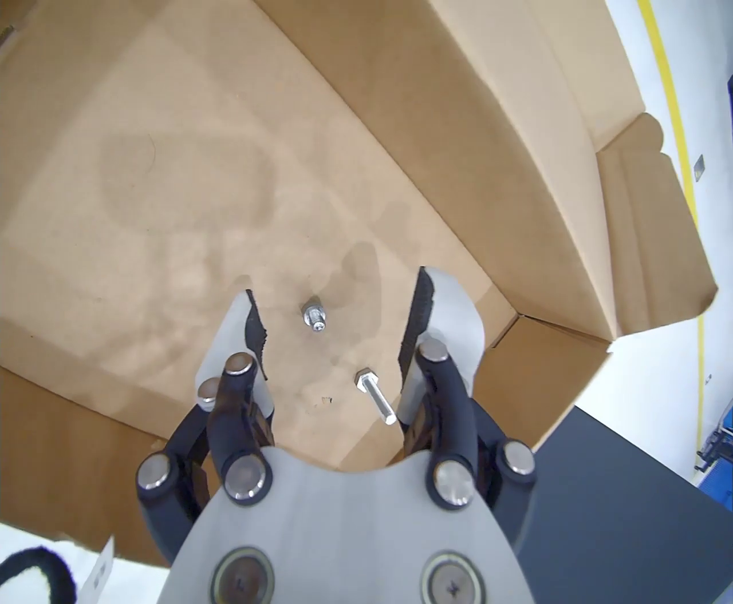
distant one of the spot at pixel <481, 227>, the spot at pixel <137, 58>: The spot at pixel <481, 227>.
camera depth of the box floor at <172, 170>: 118mm.
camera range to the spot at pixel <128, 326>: 130mm.
